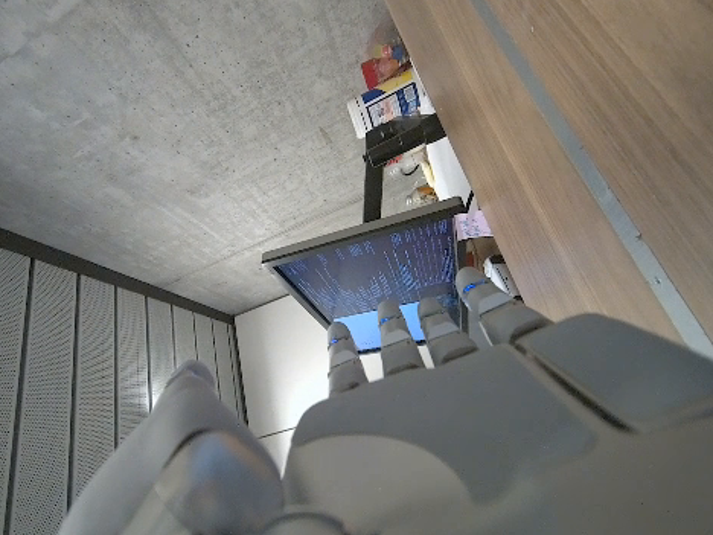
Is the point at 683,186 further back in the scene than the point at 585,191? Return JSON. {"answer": false}
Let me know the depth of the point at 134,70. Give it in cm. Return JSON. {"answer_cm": 91.1}
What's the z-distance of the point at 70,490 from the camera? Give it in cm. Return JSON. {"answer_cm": 112.5}
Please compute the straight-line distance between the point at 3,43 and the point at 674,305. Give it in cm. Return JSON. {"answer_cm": 129.6}
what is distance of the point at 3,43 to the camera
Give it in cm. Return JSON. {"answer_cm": 75.7}
